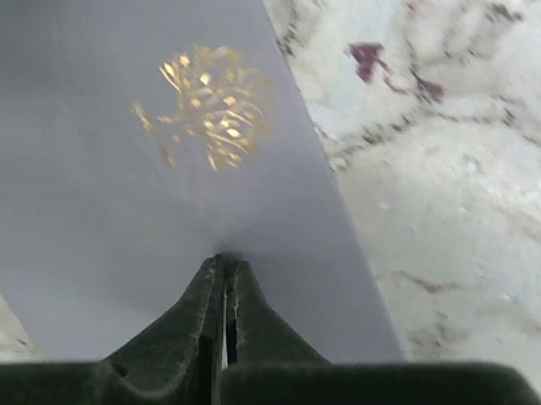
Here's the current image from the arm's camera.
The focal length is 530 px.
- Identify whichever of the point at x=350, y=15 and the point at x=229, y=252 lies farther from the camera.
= point at x=229, y=252
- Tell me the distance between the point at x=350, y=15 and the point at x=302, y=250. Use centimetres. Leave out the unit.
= 6.3
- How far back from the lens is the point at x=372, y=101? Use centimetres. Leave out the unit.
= 13.0
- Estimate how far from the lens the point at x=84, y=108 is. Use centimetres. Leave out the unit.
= 13.8
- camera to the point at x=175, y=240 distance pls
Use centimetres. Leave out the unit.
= 15.1
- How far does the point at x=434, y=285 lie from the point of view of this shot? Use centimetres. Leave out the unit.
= 14.8
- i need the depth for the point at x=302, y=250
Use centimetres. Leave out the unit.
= 14.8
